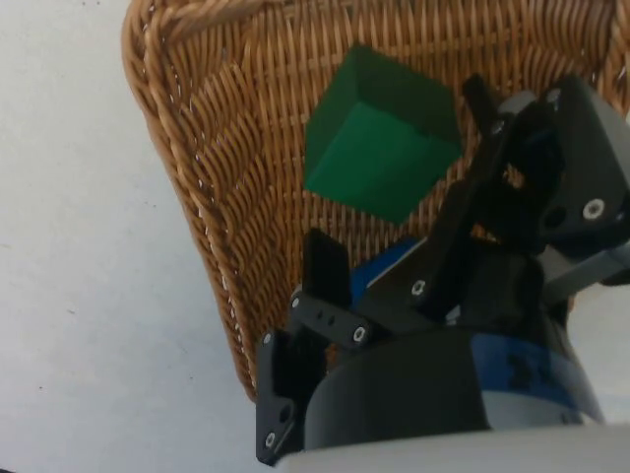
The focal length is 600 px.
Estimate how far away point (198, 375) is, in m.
0.488
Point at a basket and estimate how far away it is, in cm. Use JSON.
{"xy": [228, 76], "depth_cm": 27.3}
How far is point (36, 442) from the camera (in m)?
0.573
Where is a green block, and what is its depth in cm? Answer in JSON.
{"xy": [384, 133], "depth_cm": 23.8}
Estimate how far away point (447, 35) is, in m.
0.267
